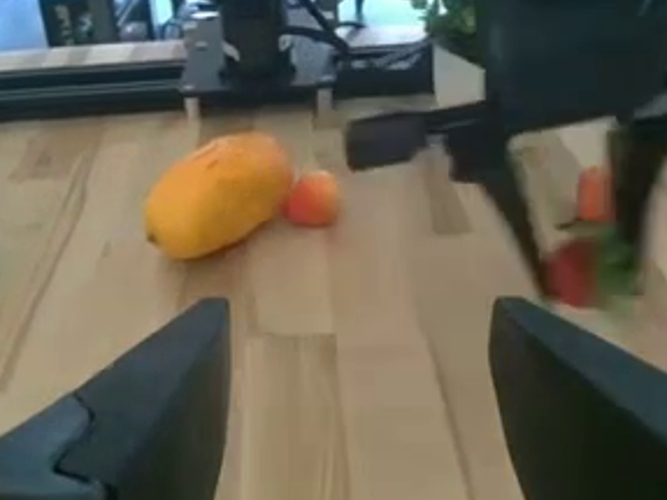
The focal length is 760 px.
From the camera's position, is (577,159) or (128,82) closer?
(577,159)

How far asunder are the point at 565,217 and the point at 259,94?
0.866ft

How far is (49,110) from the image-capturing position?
1.995 ft

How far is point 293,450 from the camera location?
0.312 metres

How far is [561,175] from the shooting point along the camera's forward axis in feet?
1.628

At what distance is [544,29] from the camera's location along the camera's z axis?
25.6cm

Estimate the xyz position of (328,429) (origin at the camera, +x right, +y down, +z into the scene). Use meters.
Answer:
(-0.002, 0.075, 0.322)

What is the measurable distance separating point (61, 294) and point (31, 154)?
0.625ft

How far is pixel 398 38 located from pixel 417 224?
0.910 ft

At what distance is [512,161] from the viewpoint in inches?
12.21

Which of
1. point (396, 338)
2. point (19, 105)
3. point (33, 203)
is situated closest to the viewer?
point (396, 338)

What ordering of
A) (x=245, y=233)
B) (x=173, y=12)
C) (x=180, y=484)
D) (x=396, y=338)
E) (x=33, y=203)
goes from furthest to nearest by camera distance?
1. (x=173, y=12)
2. (x=33, y=203)
3. (x=245, y=233)
4. (x=396, y=338)
5. (x=180, y=484)

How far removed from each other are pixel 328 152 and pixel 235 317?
19.0cm

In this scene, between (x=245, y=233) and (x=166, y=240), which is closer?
(x=166, y=240)

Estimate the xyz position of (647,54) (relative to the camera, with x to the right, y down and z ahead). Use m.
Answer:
(0.102, -0.064, 0.245)

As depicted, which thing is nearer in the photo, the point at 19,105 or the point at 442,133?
the point at 442,133

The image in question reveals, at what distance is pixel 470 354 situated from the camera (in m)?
0.356

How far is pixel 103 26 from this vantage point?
74.30 inches

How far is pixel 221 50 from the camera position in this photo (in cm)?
64.2

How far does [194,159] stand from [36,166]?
0.172 metres

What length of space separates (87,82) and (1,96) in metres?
0.072

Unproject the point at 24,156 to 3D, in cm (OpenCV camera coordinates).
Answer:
(-23.2, -7.0, 55.2)

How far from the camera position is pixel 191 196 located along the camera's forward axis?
1.341 ft
